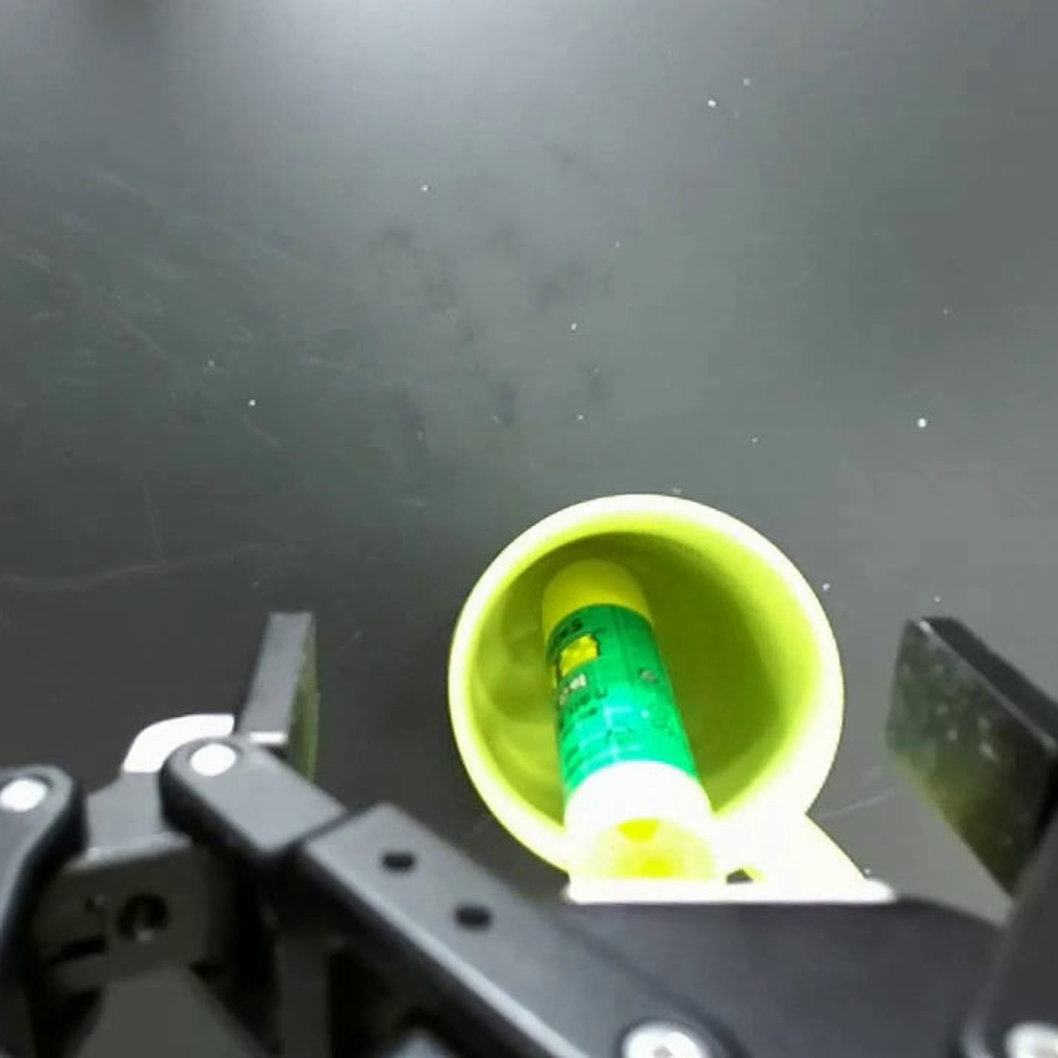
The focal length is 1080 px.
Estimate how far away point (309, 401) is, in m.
0.341
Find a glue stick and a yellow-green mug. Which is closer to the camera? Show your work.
Glue stick: at (628, 766), depth ≈ 22.1 cm
Yellow-green mug: at (745, 637), depth ≈ 26.9 cm
Compare the depths: 22.1 < 26.9
Closer: glue stick
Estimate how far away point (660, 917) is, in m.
0.094
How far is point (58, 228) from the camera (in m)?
0.347
